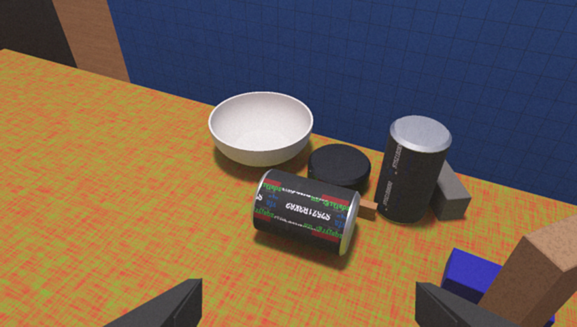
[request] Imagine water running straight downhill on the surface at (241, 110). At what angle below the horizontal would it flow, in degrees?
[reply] 67°
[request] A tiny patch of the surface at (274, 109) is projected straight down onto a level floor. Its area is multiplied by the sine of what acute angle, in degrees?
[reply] 26°
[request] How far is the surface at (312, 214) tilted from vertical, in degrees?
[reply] 46°
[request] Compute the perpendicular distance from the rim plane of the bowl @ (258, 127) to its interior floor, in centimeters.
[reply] 5.1 cm
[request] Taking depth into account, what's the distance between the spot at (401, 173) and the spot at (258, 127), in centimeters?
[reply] 26.4 cm
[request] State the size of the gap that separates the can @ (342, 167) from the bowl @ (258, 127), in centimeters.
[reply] 1.4 cm
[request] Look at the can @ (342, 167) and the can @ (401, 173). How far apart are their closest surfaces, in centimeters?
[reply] 1.5 cm
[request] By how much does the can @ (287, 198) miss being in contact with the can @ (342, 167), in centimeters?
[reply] 2.4 cm
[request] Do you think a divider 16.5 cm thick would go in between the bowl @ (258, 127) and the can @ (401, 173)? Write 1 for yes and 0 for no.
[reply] 0
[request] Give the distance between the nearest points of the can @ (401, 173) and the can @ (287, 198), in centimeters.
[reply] 3.5 cm
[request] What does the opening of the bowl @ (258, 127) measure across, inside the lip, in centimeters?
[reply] 14.3 cm
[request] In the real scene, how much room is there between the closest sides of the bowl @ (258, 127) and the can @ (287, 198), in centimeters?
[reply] 3.5 cm
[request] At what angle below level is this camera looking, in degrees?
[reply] 41°
